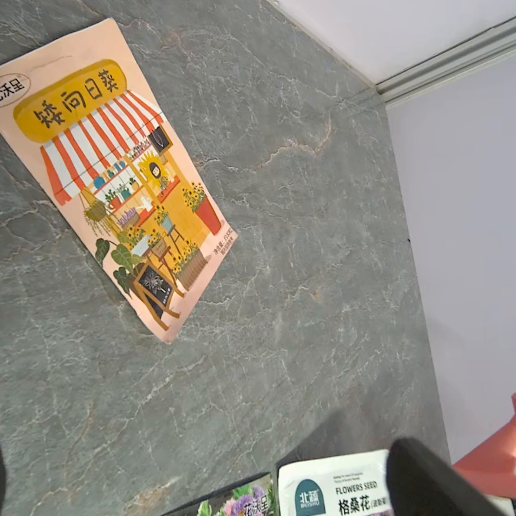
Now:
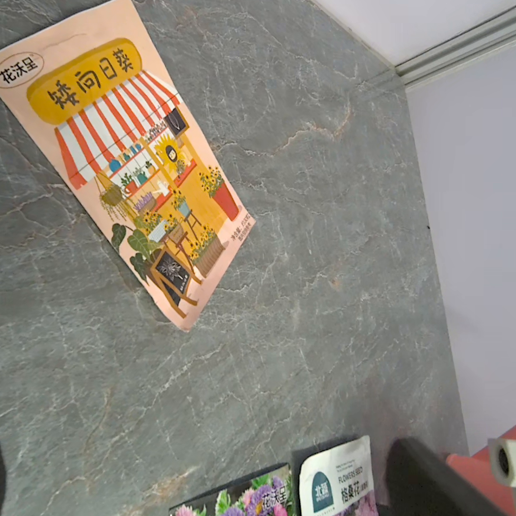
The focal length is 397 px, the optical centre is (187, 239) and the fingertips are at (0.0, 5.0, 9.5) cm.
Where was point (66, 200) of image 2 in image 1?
[51, 216]
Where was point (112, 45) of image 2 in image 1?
[97, 66]
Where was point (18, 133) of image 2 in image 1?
[4, 151]
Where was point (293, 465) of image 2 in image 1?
[274, 474]
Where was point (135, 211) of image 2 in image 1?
[119, 226]
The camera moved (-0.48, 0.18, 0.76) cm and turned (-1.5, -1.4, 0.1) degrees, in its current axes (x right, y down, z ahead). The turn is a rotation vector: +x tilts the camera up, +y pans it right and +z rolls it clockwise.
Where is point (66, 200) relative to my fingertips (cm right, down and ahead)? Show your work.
Same point in image 1: (51, 216)
Lens distortion: small
Corrected for the turn = (51, 216) rotated by (1.5, 1.4, -0.1) degrees = (61, 206)
Disparity in y = 206 - 200 = 6 px, too small to triangulate
Depth by eye: about 20.9 cm
Right of the camera: about -6.4 cm
Down from the camera: about -1.9 cm
Offset = (right, down, depth) - fingertips = (-6.4, -1.9, 20.9) - (0.0, 5.0, 9.5) = (-6.4, -6.9, 11.4) cm
Is that point where the fingertips would close? no
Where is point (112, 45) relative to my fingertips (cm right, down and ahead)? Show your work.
Same point in image 1: (97, 66)
Lens distortion: small, but non-square pixels can throw off triangulation
Depth by eye: about 24.5 cm
Right of the camera: about -4.7 cm
Down from the camera: about -11.2 cm
Offset = (right, down, depth) - fingertips = (-4.7, -11.2, 24.5) - (0.0, 5.0, 9.5) = (-4.7, -16.2, 15.0) cm
Is that point where the fingertips would close? no
